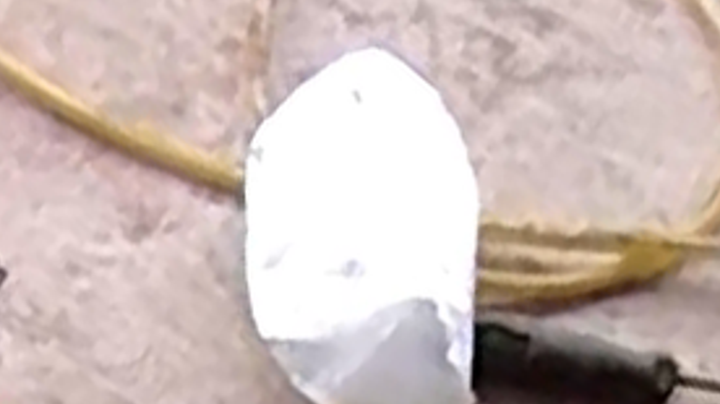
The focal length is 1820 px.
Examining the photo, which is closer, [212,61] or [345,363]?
[345,363]

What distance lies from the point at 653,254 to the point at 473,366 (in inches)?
4.98

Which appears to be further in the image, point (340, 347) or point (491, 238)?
point (491, 238)

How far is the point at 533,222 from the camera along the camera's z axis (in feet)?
3.12

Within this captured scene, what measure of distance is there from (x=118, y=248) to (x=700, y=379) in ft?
0.98

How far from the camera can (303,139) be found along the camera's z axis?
0.90 meters

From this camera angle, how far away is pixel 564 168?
0.99 metres

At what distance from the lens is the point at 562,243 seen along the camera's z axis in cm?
93.4

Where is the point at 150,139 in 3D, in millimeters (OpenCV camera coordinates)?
(-112, -33, 974)

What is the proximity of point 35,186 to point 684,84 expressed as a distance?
0.36 meters

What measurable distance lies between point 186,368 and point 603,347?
0.661 ft

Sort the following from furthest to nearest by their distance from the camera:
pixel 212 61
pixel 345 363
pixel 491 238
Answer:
pixel 212 61 > pixel 491 238 > pixel 345 363

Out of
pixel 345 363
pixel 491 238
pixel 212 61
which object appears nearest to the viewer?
pixel 345 363

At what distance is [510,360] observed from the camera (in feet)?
2.84

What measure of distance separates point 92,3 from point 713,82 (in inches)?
14.22

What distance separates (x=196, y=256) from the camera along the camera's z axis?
0.93 metres

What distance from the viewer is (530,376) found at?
86.5 cm

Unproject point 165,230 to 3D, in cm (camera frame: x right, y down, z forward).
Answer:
(-9.9, 1.5, 93.1)

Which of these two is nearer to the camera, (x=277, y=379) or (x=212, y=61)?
(x=277, y=379)

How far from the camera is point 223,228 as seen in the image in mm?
933

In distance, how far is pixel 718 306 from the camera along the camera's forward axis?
909mm

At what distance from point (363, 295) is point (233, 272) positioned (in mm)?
114

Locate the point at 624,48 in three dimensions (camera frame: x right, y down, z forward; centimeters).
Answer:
(15.0, -8.7, 103.5)
